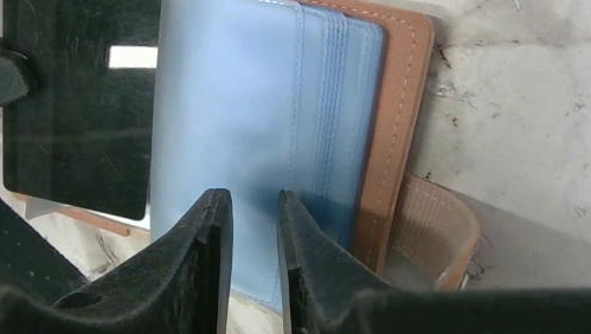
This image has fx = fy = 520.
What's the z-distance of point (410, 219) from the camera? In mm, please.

136

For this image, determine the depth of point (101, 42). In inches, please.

6.2

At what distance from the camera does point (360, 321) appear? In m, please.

0.036

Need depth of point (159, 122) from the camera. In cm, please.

16.3

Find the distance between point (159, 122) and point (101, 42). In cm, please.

3.1

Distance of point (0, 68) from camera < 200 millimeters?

yes

